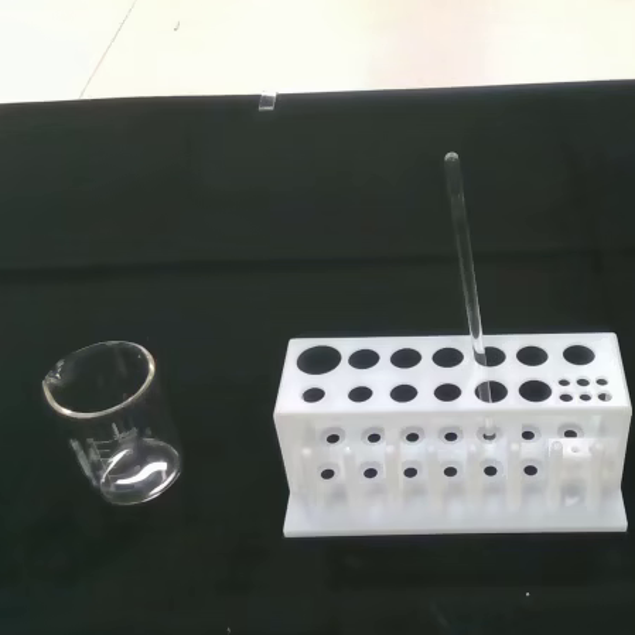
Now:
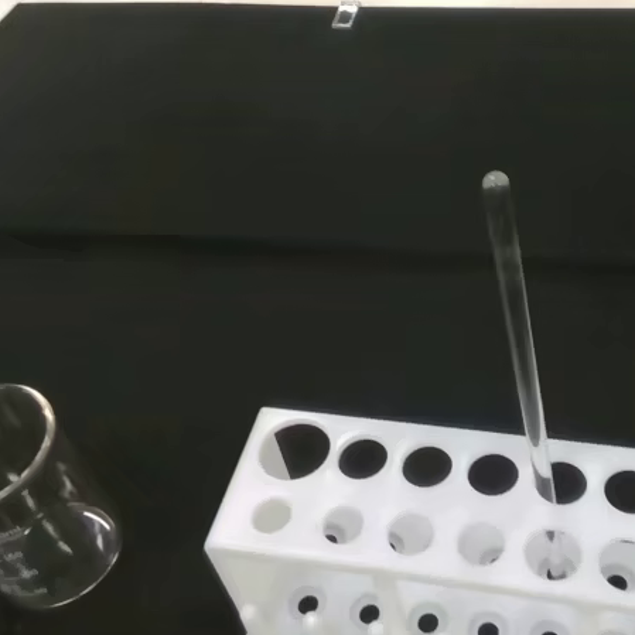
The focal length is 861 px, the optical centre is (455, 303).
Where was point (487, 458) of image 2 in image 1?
[442, 350]
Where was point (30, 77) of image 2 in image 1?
[13, 161]
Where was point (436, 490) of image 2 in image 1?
[414, 369]
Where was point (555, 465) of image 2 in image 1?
[485, 348]
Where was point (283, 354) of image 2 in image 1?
[274, 332]
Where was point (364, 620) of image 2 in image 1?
[367, 478]
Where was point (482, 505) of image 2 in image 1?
[444, 373]
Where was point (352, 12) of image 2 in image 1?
[273, 97]
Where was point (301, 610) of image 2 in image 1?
[324, 478]
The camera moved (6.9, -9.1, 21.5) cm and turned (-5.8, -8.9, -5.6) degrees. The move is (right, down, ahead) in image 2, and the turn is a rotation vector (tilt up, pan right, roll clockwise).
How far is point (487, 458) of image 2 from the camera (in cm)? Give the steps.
Same point in image 1: (442, 350)
Lens distortion: small
Without the rotation = (442, 350) rotated by (5.8, 8.9, 5.6) degrees = (576, 268)
Shift in y = 268 - 458 = -190 px
Pixels from centre = 268 - 303 = -35 px
Depth = (focal length * move down - pixels from centre * move ahead) / shift = (861 * (-9.1) - (-35) * 21.5) / (-190) = (-7835.1 - (-752.5)) / (-190) = -7082.6 / (-190) = 37.3 cm
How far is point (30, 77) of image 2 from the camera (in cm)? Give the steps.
Same point in image 1: (13, 161)
Lens distortion: small
Without the rotation = (13, 161) rotated by (5.8, 8.9, 5.6) degrees = (181, 47)
Shift in x = 181 - 30 = 151 px
Pixels from centre = 181 - 455 = -274 px
Depth = (focal length * move right - pixels from centre * move ahead) / shift = (861 * 6.9 - (-274) * 21.5) / 151 = (5940.9 - (-5891)) / 151 = 11831.9 / 151 = 78.4 cm
